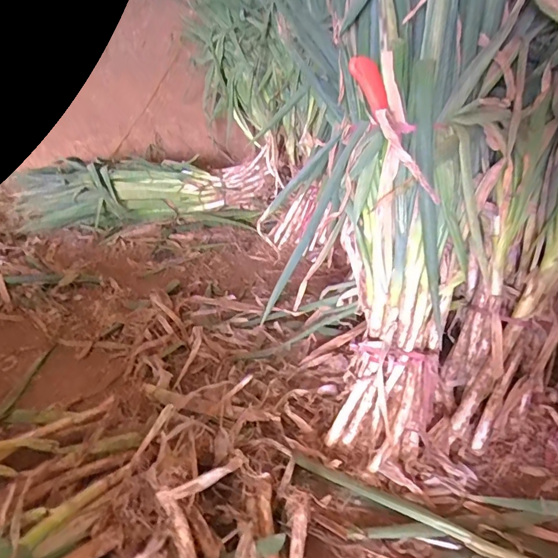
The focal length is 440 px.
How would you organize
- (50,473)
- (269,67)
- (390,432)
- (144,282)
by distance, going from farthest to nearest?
(269,67), (144,282), (390,432), (50,473)

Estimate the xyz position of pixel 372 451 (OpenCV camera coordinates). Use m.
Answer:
(0.155, 0.284, 0.731)

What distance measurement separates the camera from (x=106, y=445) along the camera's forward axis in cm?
68.0

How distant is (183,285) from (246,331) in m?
0.326

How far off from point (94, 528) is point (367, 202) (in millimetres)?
594

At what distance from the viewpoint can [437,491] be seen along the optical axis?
695 mm

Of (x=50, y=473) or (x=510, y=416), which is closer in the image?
(x=50, y=473)

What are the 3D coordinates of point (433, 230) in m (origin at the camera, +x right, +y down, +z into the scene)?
(0.229, -0.072, 0.653)

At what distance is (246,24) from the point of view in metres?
1.864

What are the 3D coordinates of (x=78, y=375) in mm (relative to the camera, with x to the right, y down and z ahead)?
(-467, 225, 1027)

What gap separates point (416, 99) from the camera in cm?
62.4

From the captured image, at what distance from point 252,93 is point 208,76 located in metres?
0.231

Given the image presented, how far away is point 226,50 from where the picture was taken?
196.3 centimetres

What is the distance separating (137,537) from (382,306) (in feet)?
1.582

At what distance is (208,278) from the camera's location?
1.356 meters

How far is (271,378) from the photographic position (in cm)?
93.8

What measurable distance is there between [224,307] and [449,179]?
692 millimetres

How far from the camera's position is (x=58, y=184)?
1.741 m

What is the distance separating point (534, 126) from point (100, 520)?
80.7 centimetres

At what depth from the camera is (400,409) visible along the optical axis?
70.0 cm

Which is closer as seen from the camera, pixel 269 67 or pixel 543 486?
pixel 543 486

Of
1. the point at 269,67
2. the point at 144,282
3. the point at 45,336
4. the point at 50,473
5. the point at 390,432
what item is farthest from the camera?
the point at 269,67

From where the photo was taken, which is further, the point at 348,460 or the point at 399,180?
the point at 348,460
